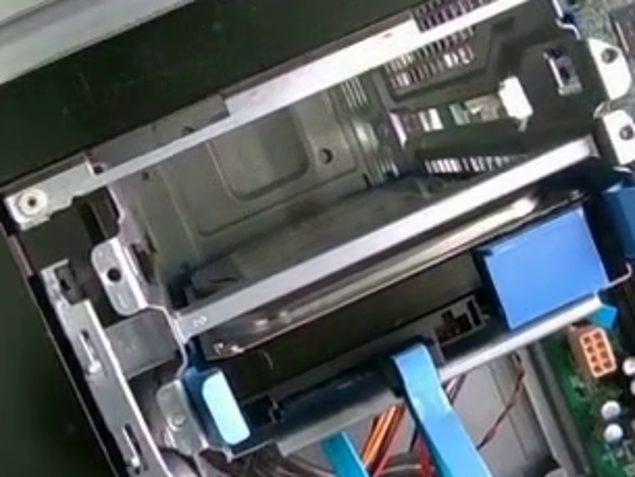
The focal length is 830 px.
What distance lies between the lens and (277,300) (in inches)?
7.71

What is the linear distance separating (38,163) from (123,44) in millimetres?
29

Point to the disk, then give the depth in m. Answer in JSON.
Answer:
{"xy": [375, 332], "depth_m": 0.198}

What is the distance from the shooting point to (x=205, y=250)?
13.31 inches

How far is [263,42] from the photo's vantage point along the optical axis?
0.167 metres

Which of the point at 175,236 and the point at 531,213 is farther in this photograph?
the point at 175,236

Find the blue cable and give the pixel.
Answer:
(425, 467)

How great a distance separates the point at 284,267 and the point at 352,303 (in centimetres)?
1.8

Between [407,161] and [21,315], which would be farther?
[407,161]

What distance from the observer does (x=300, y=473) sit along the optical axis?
0.914 ft

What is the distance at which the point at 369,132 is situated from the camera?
0.346m

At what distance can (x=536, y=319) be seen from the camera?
210 millimetres

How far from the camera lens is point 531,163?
20.2 centimetres

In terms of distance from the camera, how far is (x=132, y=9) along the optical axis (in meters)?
0.330

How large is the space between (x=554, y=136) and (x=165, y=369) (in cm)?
11.5

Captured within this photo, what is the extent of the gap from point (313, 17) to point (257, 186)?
0.571ft

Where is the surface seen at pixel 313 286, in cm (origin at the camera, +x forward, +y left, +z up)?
(19.7, 0.1, -1.1)

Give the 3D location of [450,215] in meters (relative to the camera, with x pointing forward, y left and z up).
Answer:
(0.198, -0.030, 0.005)

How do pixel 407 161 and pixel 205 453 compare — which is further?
pixel 407 161
